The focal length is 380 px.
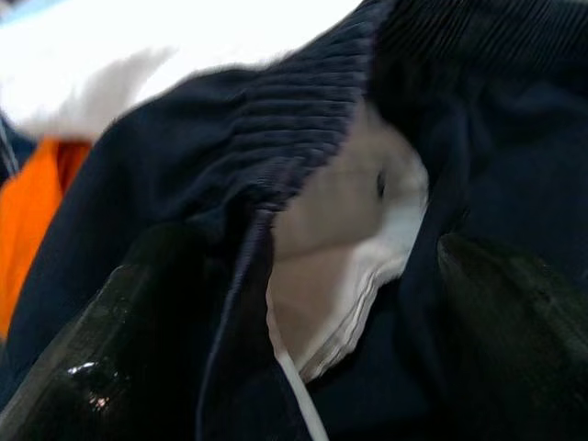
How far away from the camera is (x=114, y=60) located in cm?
14.6

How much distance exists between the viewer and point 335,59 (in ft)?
0.284

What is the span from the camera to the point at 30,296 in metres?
0.093

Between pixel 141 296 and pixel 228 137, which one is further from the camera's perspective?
pixel 228 137

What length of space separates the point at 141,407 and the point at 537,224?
0.432 ft

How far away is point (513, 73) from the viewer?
0.121 meters

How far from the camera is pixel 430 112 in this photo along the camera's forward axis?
123 millimetres

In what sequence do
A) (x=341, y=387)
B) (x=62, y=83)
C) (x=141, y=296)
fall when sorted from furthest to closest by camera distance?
(x=62, y=83) > (x=341, y=387) > (x=141, y=296)

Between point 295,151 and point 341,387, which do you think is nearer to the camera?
point 295,151

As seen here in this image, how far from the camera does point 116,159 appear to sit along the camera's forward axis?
0.103 m

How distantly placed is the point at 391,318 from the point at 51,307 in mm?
95

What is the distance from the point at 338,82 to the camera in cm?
8.5

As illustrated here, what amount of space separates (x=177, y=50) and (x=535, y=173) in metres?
0.135

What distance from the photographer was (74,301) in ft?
0.306

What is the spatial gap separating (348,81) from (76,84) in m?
0.126

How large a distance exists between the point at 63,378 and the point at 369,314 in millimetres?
85

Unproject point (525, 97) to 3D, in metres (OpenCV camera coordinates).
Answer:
(0.076, -0.041, 0.123)

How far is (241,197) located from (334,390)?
6.5 cm

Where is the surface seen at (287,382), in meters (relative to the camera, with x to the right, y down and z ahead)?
(-0.003, 0.040, 0.092)

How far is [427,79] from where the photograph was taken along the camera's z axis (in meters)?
0.118

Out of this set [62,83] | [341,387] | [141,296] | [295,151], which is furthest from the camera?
[62,83]

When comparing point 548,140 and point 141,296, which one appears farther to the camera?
point 548,140

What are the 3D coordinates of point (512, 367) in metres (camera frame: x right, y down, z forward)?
(0.038, 0.026, 0.066)
